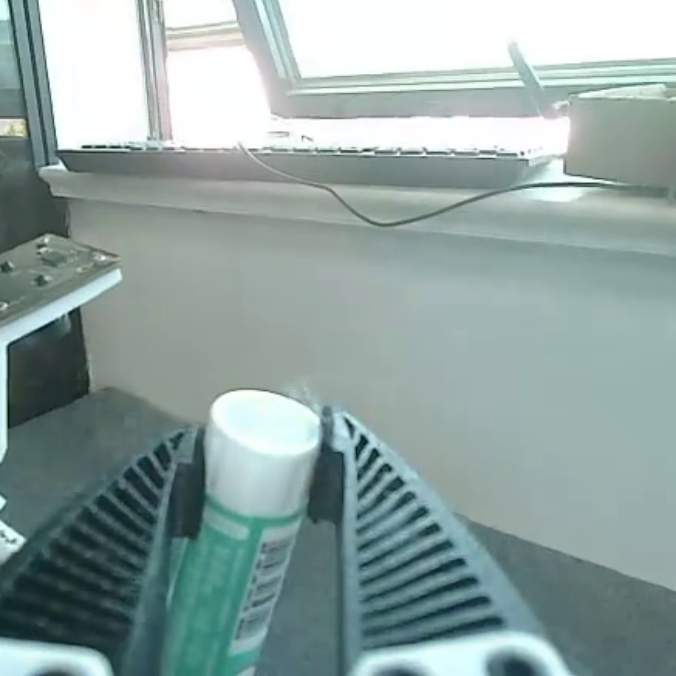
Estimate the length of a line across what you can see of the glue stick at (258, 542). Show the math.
Actual size: about 1.8 cm
Edges: (199, 530), (292, 549)
Size in the image = sqrt((292 - 199)^2 + (549 - 530)^2) = 95 px
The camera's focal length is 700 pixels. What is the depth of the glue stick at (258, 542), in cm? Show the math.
Depth = focal length * actual size / size in the image = 700 * 1.8 / 95 = 13.3 cm
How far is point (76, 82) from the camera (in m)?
0.736
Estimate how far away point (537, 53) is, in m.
0.615
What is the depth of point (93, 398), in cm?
77.8
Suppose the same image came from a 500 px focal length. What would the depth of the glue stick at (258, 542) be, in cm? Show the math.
Depth = focal length * actual size / size in the image = 500 * 1.8 / 95 = 9.5 cm
